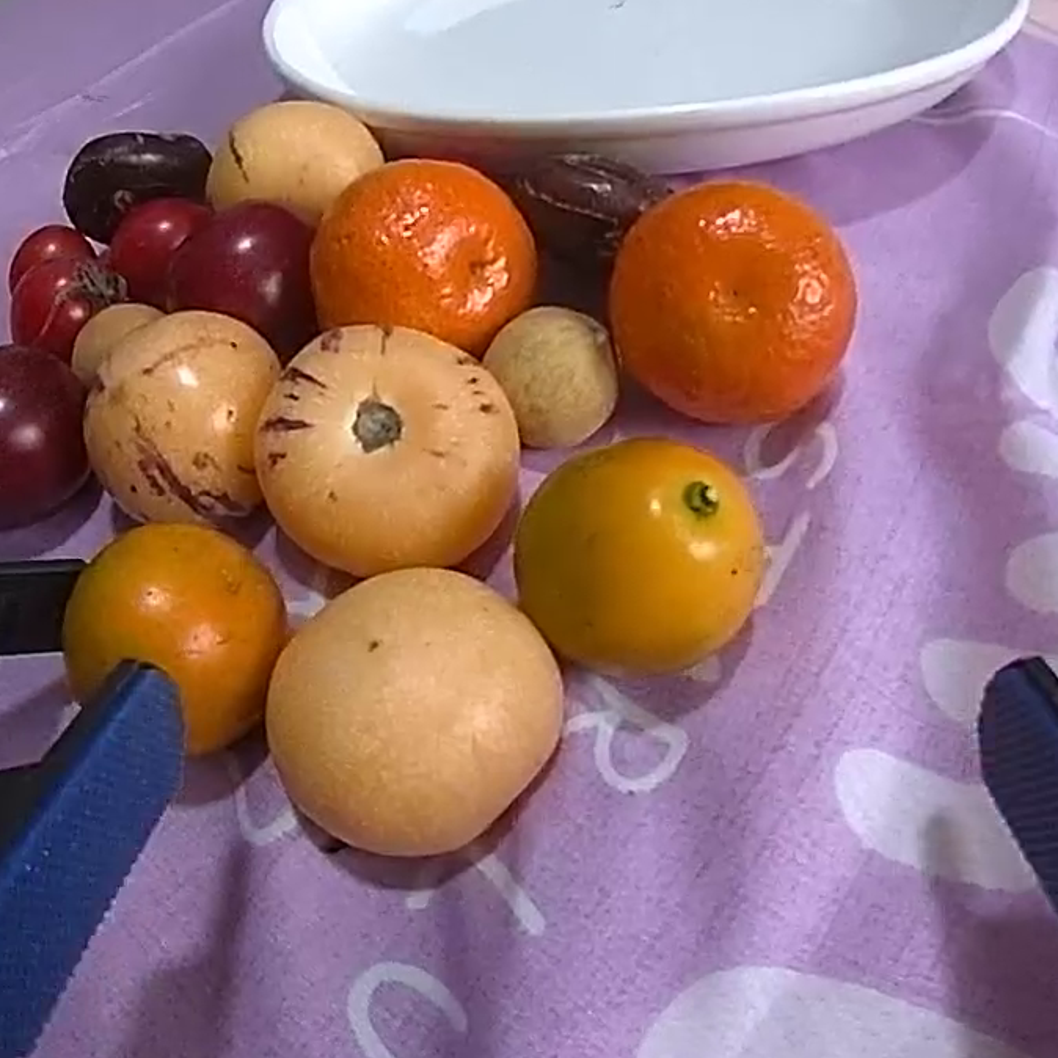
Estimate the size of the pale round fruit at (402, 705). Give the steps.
Physical span ≈ 4.0 cm
Edge pixels: (312, 615), (508, 811)
Span in pixels = sqrt((508 - 312)^2 + (811 - 615)^2) = 277 px
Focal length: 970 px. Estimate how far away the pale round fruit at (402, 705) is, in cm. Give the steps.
Distance = focal length * physical span / span in pixels = 970 * 4.0 / 277 = 14.0 cm
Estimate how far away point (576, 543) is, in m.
0.138
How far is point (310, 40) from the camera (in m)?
0.301
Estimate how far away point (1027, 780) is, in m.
0.096
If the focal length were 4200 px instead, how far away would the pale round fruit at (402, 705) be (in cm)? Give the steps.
Distance = focal length * physical span / span in pixels = 4200 * 4.0 / 277 = 60.6 cm
